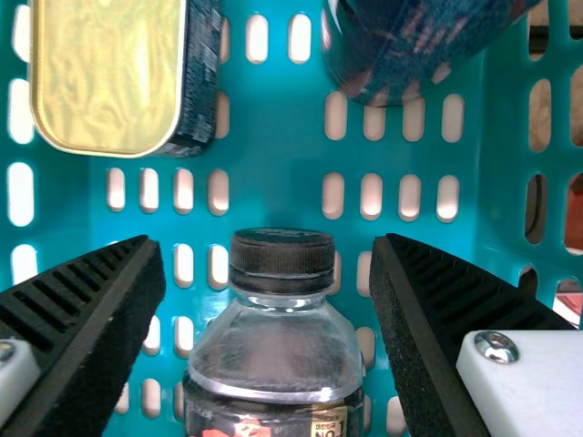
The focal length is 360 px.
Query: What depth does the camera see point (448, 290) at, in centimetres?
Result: 9.0cm.
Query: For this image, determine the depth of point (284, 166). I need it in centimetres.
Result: 17.2cm.
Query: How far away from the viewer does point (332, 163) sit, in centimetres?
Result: 17.0cm.
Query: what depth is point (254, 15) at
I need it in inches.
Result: 6.5in.
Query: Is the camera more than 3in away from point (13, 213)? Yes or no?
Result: Yes.
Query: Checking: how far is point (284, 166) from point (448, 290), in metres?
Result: 0.102m.
